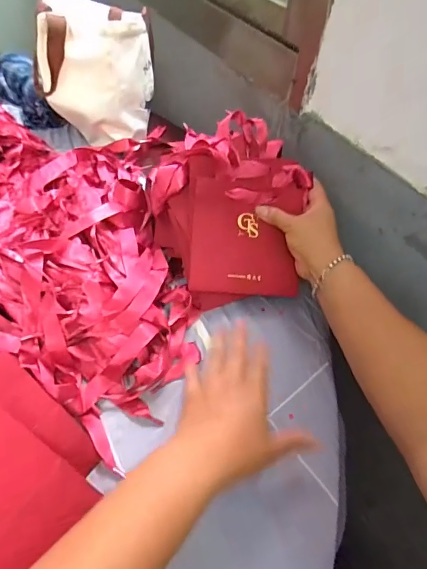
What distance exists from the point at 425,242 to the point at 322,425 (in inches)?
8.89

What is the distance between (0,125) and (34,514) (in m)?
0.591

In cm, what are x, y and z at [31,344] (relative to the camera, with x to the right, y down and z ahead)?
(-18.8, 6.2, 40.3)

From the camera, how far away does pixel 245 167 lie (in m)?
0.487

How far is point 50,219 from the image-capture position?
51.5 centimetres

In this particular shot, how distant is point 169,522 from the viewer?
0.883 feet

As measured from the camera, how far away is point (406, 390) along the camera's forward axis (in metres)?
0.345

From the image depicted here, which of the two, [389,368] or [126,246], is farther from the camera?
[126,246]

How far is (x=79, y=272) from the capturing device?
43.4cm

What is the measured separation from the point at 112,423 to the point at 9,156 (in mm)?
481

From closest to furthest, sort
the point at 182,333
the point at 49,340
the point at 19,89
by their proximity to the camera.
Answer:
1. the point at 49,340
2. the point at 182,333
3. the point at 19,89

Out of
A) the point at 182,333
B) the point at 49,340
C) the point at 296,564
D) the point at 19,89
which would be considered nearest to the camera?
the point at 296,564

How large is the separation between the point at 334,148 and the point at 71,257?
13.63 inches

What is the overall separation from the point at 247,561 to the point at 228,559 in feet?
0.057

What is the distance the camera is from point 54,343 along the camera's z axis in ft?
1.328

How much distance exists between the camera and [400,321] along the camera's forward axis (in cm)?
37.4

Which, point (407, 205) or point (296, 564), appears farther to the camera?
point (407, 205)

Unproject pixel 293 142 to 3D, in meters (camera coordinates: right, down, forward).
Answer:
(0.112, -0.199, 0.546)

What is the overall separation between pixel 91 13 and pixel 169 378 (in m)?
0.618

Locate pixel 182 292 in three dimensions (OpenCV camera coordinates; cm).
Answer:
(-3.7, 1.0, 47.3)

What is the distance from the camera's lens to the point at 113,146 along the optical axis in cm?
69.7

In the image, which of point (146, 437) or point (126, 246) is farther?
point (126, 246)

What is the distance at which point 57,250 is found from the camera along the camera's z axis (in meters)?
0.447
